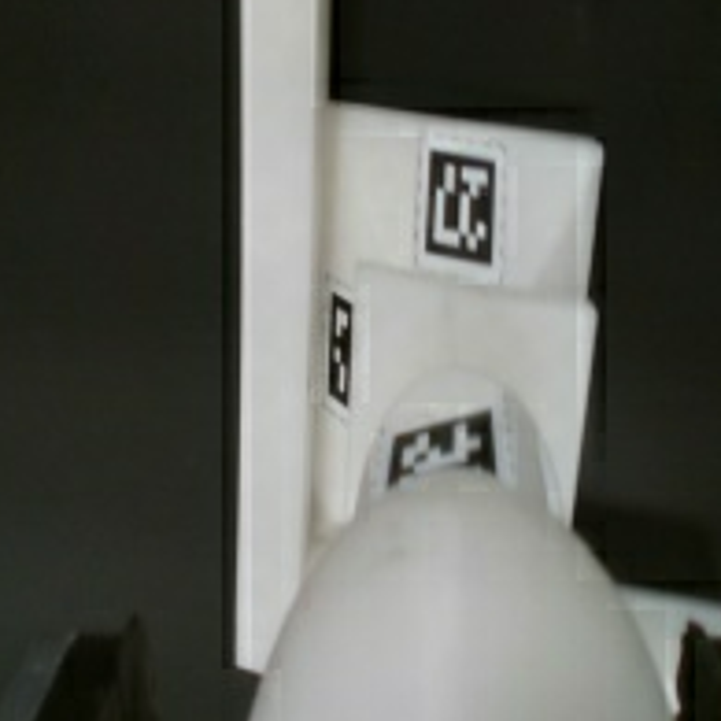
- real distance point (412, 316) to point (312, 674): 7 centimetres.
- point (245, 708) camera depth: 23 centimetres.
- range point (386, 183) to point (245, 708): 13 centimetres.
- point (530, 401) / point (508, 109) distance: 7 centimetres.
- point (508, 109) range from camera: 19 centimetres.
- point (530, 401)-point (72, 268) closer to camera: Point (530, 401).
- nearer the camera, point (386, 183) or point (312, 674): Point (312, 674).
- measured depth of point (412, 316): 13 centimetres.
